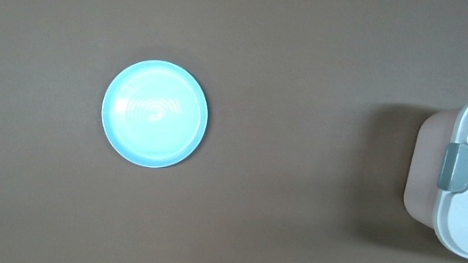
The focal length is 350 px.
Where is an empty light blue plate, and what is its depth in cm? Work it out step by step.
Pixel: (154, 115)
Endpoints: (101, 114), (208, 114)
Size in pixels = 208 − 101 = 107 px
Physical size ≈ 18.8 cm
Depth = focal length × physical size ÷ size in pixels = 350 × 18.8 ÷ 107 = 61.5 cm
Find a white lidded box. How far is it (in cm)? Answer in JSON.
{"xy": [462, 179], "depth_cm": 45.5}
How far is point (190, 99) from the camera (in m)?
0.606
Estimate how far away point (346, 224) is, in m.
0.624
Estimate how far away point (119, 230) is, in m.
0.638
